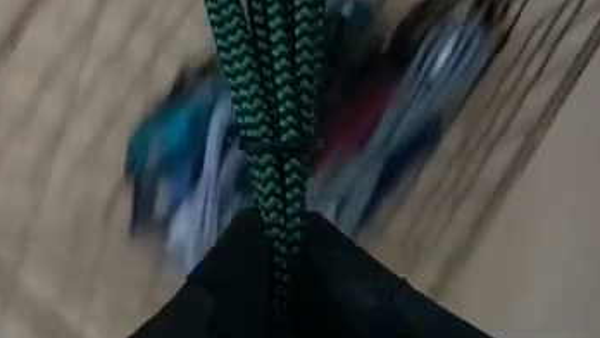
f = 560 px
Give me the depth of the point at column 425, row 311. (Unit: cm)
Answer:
Around 7.1 centimeters.
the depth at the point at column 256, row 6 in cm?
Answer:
Around 10.5 centimeters.
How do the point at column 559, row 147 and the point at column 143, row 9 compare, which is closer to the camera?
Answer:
The point at column 559, row 147.
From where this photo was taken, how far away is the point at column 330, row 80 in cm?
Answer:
Around 35.4 centimeters.
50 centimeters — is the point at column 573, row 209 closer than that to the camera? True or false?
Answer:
True.
